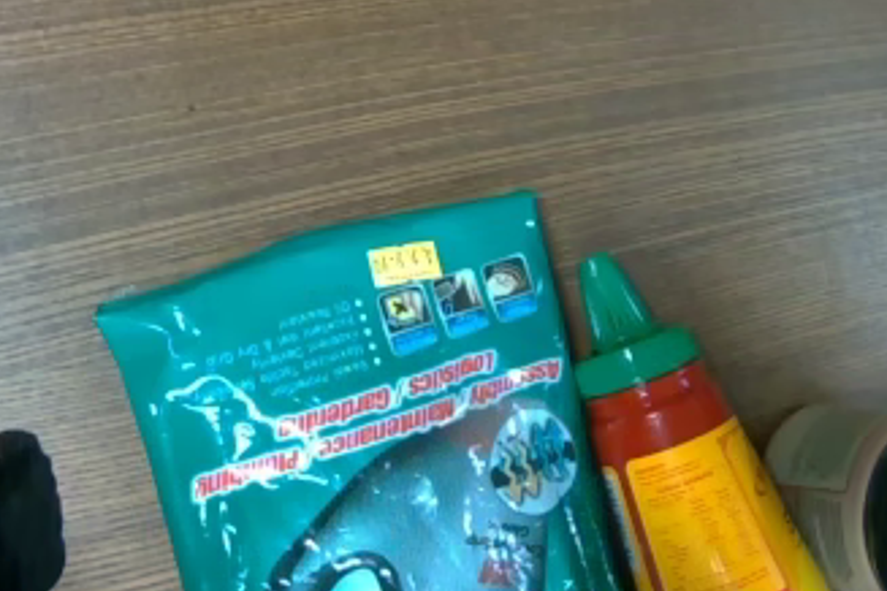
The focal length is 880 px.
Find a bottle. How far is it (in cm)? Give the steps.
Location: (728, 573)
Edge pixels: (614, 510), (746, 440)
Span in the image = sqrt((746 - 614)^2 + (510 - 440)^2) = 149 px
True span ≈ 4.6 cm
Depth = focal length * true span / span in the image = 880 * 4.6 / 149 = 27.2 cm
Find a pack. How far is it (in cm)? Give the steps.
Location: (348, 372)
Edge pixels: (166, 514), (577, 417)
Span in the image = sqrt((577 - 166)^2 + (514 - 417)^2) = 422 px
True span ≈ 12.6 cm
Depth = focal length * true span / span in the image = 880 * 12.6 / 422 = 26.3 cm
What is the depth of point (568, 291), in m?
0.31
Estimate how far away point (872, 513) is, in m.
0.26
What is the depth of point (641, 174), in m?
0.33
